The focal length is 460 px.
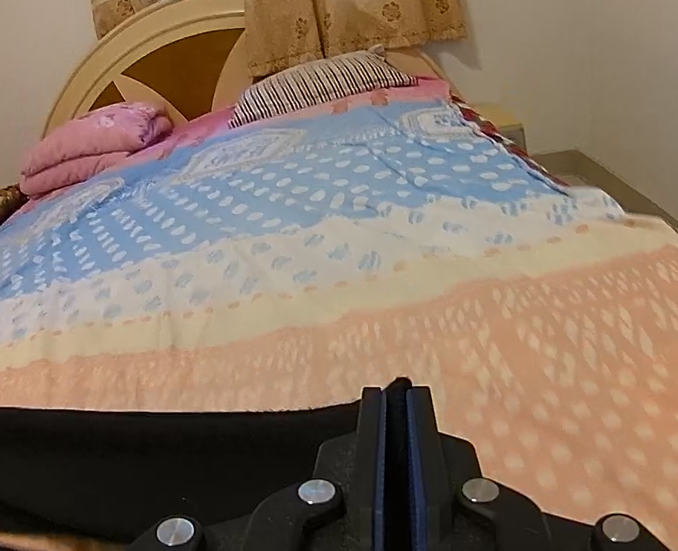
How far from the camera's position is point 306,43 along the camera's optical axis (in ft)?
5.242

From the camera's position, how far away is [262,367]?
39.9 centimetres

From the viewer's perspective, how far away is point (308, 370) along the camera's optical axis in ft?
1.221

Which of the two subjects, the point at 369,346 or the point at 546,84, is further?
the point at 546,84

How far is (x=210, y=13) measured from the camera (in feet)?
5.120

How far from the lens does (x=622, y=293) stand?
0.316 meters

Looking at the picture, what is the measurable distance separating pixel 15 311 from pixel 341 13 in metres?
1.476

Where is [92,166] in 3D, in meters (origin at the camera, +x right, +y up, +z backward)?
(-0.880, 0.382, -1.422)

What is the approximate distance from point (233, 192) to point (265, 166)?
12.8 cm

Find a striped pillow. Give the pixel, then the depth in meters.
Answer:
[318,85], 1.455 meters

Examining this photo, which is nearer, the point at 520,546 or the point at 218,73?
the point at 520,546

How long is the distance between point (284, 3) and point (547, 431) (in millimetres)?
1748

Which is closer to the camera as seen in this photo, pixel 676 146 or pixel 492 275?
pixel 492 275

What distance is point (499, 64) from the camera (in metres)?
1.681

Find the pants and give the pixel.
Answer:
(88, 461)

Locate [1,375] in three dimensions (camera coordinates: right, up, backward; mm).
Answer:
(-484, -136, -509)

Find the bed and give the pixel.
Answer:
[459, 305]

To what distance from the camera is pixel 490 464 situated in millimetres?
223

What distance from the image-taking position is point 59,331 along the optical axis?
1.848ft

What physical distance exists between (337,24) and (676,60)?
119.9 cm
